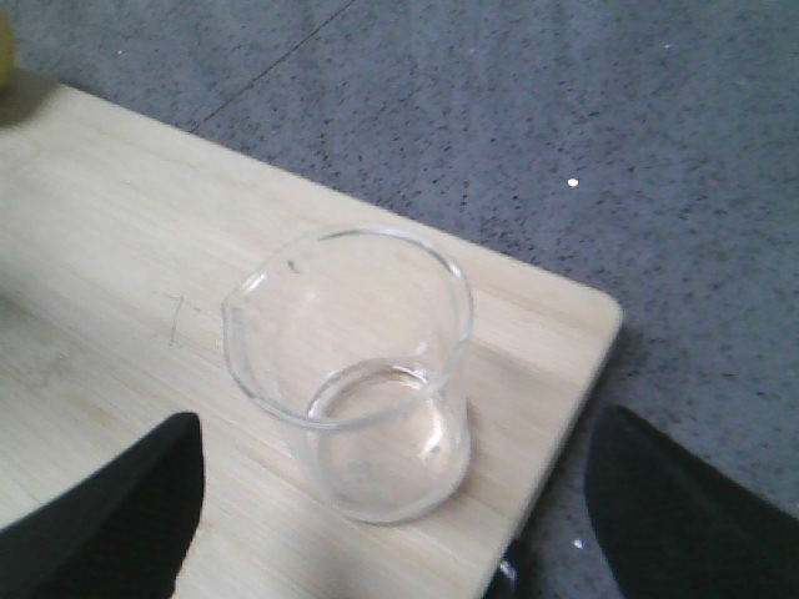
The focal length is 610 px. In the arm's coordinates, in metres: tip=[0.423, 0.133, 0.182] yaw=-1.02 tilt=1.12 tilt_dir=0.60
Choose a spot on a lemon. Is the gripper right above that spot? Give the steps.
Lemon: at (6, 49)
Where the gripper would land: (429, 540)
Gap right in the image: about -0.175 m
Gap up in the image: about 0.214 m
Image right, in the arm's axes = (cos(yaw), sin(yaw)) = (cos(-1.02), sin(-1.02)) = (0.523, -0.852)
Image up, in the arm's axes = (-sin(yaw), cos(yaw)) = (0.852, 0.523)
Move = gap right * image right + gap up * image up = -0.175 * (0.523, -0.852) + 0.214 * (0.852, 0.523) = (0.091, 0.261) m
Goal = tip + move = (0.423, 0.133) + (0.091, 0.261) = (0.514, 0.394) m
Length of the move = sqrt(0.091^2 + 0.261^2) = 0.276 m
Lined up (within 0.02 m)? 0.276 >= 0.02, so no
